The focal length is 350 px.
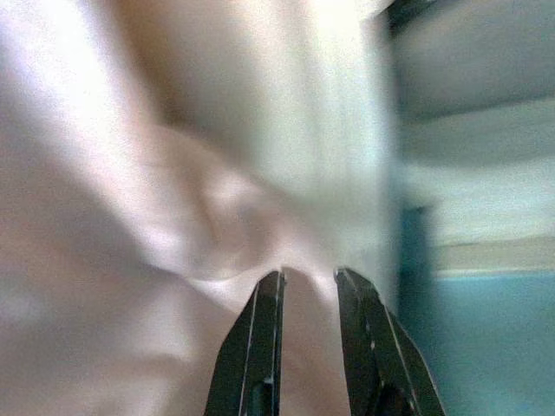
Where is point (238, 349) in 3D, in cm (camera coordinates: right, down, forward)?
(-0.9, 3.1, 7.6)

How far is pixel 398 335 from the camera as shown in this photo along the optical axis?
0.08 meters

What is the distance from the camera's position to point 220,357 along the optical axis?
80mm

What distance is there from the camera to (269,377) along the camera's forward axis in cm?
7.4

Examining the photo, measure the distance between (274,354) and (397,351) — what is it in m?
0.03

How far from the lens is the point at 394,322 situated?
84 mm

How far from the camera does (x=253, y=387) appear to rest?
0.08m

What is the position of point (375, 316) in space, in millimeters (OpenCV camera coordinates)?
(23, 26, 83)

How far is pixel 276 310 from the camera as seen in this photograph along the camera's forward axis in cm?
8.7

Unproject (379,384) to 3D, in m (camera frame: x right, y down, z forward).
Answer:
(0.020, 0.036, 0.072)

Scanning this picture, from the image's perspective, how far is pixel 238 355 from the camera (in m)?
0.07

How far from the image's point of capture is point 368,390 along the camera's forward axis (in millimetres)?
75

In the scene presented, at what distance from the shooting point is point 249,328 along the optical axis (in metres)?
0.08
